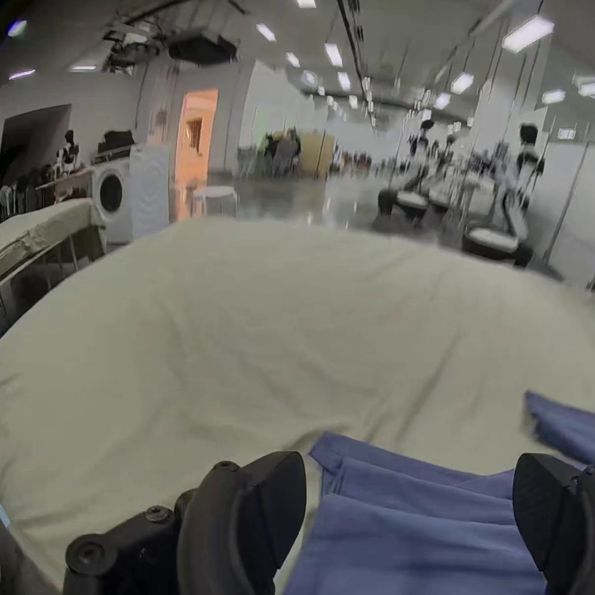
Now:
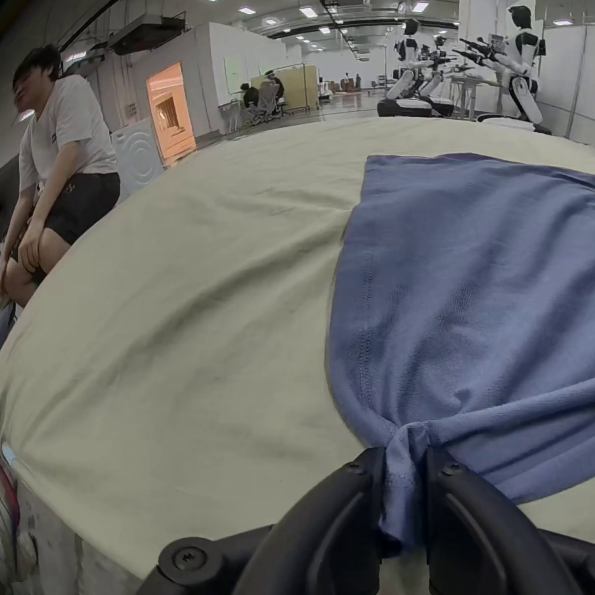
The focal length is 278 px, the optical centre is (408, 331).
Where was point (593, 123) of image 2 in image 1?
[574, 242]
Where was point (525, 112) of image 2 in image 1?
[512, 226]
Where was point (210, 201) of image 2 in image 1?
[190, 338]
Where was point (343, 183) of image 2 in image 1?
[307, 372]
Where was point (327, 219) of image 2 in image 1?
[285, 434]
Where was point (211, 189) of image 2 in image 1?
[193, 314]
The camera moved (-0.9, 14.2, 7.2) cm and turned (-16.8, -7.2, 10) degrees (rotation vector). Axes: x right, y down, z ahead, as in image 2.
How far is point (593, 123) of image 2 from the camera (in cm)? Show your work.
Match in image 1: (574, 242)
Lens distortion: too large to triangulate
Depth ≈ 203.8 cm
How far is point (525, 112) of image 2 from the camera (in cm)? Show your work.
Match in image 1: (512, 226)
Lens distortion: too large to triangulate
Depth ≈ 191.5 cm
